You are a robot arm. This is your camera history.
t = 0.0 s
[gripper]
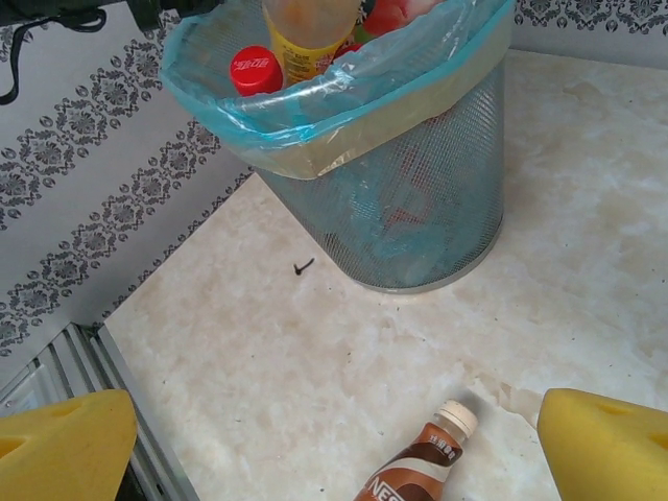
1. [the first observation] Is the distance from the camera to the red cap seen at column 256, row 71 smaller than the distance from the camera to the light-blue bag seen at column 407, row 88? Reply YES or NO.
NO
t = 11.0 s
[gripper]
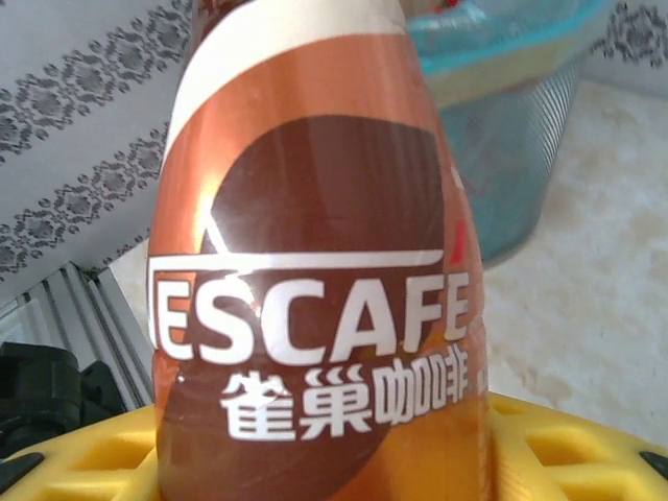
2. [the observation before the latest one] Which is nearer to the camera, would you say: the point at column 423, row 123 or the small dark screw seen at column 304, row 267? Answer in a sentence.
Of the point at column 423, row 123 and the small dark screw seen at column 304, row 267, nearest the camera position is the point at column 423, row 123.
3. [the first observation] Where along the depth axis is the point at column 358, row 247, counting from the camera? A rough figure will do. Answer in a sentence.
The estimated depth of the point at column 358, row 247 from the camera is 39 centimetres.
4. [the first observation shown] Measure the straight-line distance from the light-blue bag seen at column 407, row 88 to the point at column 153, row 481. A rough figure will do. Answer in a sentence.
The direct distance between the light-blue bag seen at column 407, row 88 and the point at column 153, row 481 works out to 48 centimetres.
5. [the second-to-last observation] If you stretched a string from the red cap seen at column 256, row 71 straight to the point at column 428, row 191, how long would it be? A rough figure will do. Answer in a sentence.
The distance from the red cap seen at column 256, row 71 to the point at column 428, row 191 is 15 centimetres.
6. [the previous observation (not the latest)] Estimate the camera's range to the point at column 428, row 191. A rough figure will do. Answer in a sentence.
The estimated depth of the point at column 428, row 191 from the camera is 32 centimetres.
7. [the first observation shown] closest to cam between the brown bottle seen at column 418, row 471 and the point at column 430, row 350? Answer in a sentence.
Between the brown bottle seen at column 418, row 471 and the point at column 430, row 350, the one that comes first in depth is the brown bottle seen at column 418, row 471.
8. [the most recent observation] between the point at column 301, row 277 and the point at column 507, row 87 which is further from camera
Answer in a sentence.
Between the point at column 301, row 277 and the point at column 507, row 87, the one lying at greater depth is the point at column 507, row 87.
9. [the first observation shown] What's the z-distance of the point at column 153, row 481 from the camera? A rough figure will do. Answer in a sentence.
The distance between the lens and the point at column 153, row 481 is 46 centimetres.
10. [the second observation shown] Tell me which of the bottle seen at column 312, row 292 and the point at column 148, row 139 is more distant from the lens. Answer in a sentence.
Comparing the bottle seen at column 312, row 292 with the point at column 148, row 139, the object at greater depth is the point at column 148, row 139.
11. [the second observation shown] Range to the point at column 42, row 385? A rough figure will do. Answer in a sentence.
Along the camera's viewing axis, the point at column 42, row 385 is 33 centimetres out.
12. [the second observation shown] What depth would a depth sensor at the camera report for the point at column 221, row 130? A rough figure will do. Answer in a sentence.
The point at column 221, row 130 is at a depth of 6 centimetres.
